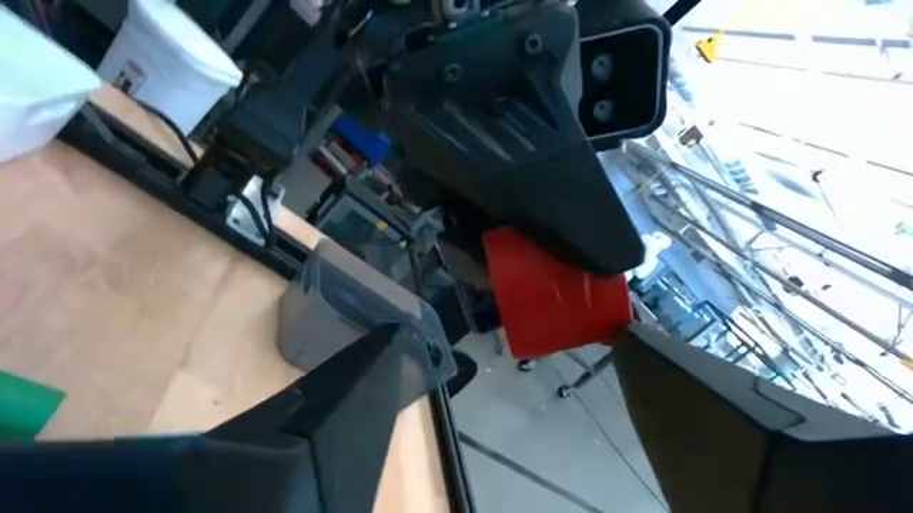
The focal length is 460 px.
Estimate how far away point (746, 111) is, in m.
4.24
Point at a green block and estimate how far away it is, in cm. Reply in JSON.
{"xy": [30, 399], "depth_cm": 24.7}
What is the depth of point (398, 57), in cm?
12.3
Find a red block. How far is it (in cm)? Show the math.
Position in the image: (562, 305)
Edge pixels: (495, 298), (596, 275)
Size in the image = √((596 - 495)² + (298 - 275)²) = 104 px
Actual size ≈ 2.4 cm
Depth = focal length · actual size / size in the image = 460 · 2.4 / 104 = 10.6 cm
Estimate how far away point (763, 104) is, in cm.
407.7
